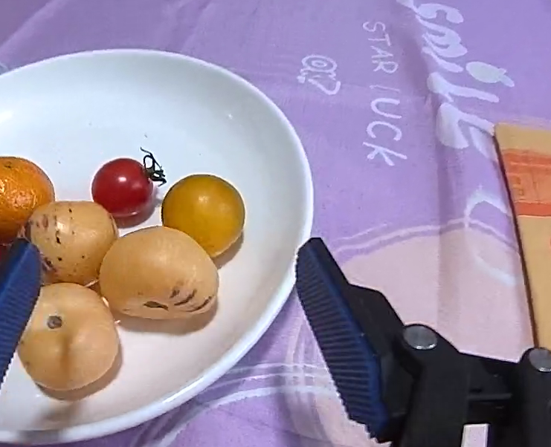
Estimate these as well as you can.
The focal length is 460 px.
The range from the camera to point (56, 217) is 17.0 cm.
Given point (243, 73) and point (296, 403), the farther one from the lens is point (243, 73).
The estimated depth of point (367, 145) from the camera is 27.9 cm.
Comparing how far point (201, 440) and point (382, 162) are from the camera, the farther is point (382, 162).
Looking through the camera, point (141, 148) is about 26.3 cm away.
